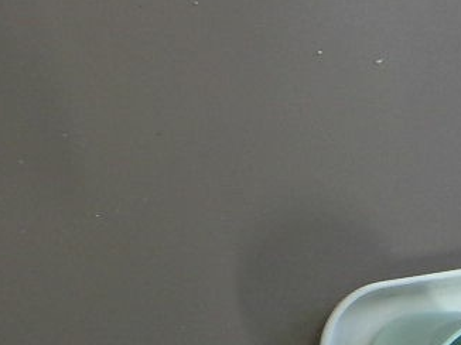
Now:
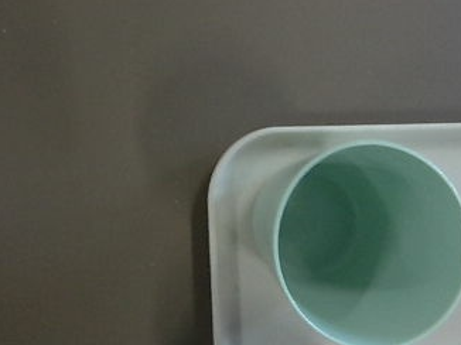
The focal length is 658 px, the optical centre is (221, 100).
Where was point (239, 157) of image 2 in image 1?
[345, 317]
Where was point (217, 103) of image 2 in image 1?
[315, 260]
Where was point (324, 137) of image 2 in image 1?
[426, 285]
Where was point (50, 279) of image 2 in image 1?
out of view
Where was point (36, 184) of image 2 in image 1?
out of view
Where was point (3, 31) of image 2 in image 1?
[99, 213]
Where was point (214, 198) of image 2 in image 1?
out of view
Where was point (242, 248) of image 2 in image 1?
out of view
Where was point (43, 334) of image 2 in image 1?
out of view
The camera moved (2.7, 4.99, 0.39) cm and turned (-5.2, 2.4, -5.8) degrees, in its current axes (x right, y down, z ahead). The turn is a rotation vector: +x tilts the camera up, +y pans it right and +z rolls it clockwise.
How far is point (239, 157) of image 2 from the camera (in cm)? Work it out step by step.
Match in image 1: (345, 317)
Lens distortion: small
Corrected for the turn = (345, 317) rotated by (5.2, -2.4, 5.8) degrees = (295, 261)
Shift in y = 261 - 157 = 104 px
Pixels from centre = 261 - 100 = 161 px
Depth = (focal length * move down - pixels from centre * move ahead) / shift = (658 * 4.99 - 161 * 0.39) / 104 = (3283.42 - 62.79) / 104 = 3220.63 / 104 = 31.0 cm
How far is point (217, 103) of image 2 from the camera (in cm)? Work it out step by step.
Match in image 1: (315, 260)
Lens distortion: small
Corrected for the turn = (315, 260) rotated by (5.2, -2.4, 5.8) degrees = (272, 205)
Shift in y = 205 - 103 = 102 px
Pixels from centre = 205 - 100 = 105 px
Depth = (focal length * move down - pixels from centre * move ahead) / shift = (658 * 4.99 - 105 * 0.39) / 102 = (3283.42 - 40.95) / 102 = 3242.47 / 102 = 31.8 cm
